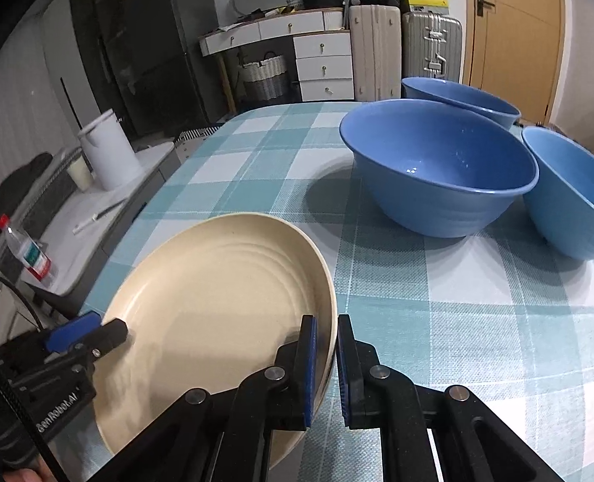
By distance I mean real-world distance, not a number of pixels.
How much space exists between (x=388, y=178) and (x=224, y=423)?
147 mm

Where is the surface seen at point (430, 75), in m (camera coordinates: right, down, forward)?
(0.745, -1.001, 1.135)

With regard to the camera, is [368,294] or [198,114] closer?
[368,294]

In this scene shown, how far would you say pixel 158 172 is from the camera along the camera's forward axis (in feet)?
2.210

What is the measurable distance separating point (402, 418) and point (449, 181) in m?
0.251

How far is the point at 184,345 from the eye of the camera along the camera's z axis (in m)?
0.161

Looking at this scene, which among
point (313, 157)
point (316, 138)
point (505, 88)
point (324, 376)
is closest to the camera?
point (324, 376)

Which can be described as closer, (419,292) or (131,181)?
(419,292)

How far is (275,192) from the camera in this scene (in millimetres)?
287

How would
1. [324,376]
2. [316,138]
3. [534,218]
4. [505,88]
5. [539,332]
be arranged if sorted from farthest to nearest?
[505,88] → [316,138] → [534,218] → [539,332] → [324,376]

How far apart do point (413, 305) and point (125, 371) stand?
227 millimetres

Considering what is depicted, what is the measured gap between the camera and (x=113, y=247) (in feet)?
1.695

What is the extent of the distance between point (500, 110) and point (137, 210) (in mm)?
802

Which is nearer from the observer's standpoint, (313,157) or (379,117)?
(379,117)

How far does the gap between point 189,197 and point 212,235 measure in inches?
5.75

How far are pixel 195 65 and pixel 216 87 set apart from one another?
284 mm

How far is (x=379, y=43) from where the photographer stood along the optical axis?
110.5 cm

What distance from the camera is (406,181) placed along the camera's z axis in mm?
135

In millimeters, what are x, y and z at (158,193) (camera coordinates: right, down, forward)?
(-211, -74, 348)

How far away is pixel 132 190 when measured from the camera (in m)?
0.581

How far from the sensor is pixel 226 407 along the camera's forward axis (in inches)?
2.64

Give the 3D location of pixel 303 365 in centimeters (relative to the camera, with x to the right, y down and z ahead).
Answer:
(0.2, 4.3, 8.3)

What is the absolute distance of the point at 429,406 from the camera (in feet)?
0.194
